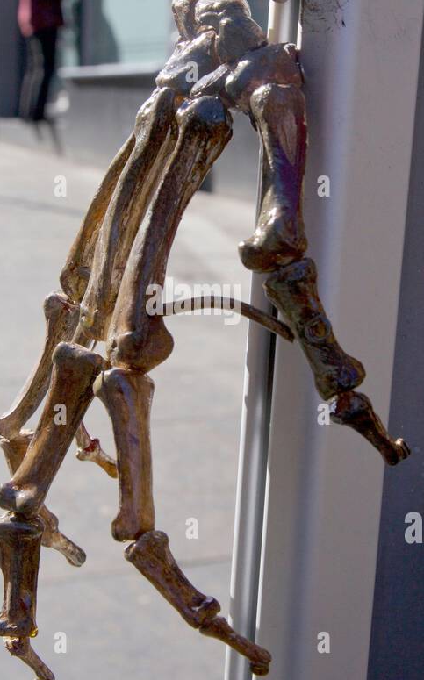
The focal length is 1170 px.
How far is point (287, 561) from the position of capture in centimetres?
128

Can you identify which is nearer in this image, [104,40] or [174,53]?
[174,53]

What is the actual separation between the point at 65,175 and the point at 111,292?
826 centimetres

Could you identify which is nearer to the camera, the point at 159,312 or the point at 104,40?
the point at 159,312

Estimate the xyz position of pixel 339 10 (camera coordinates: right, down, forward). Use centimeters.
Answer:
(13, -32, 116)

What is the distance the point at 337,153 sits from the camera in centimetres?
118

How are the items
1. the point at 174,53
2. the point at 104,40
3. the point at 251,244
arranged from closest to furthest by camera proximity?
the point at 251,244 → the point at 174,53 → the point at 104,40

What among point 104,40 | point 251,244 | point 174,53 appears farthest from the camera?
point 104,40

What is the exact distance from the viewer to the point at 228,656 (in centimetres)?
138

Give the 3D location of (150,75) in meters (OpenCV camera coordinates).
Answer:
(-0.46, -1.97, 8.72)

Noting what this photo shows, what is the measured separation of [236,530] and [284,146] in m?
0.50

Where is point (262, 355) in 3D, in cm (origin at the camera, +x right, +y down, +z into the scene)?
(5, 2, 129)

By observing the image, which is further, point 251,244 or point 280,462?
point 280,462

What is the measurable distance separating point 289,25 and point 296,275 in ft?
1.13

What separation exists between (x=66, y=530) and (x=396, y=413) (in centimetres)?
216

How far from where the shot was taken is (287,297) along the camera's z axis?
1.01 metres

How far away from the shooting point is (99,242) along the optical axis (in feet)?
3.75

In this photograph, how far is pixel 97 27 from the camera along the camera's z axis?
34.5ft

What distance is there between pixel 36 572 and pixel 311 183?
1.55 feet

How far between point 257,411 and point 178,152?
35 centimetres

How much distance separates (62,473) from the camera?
377 cm

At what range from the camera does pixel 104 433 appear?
4056 mm

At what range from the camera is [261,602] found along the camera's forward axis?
131 centimetres
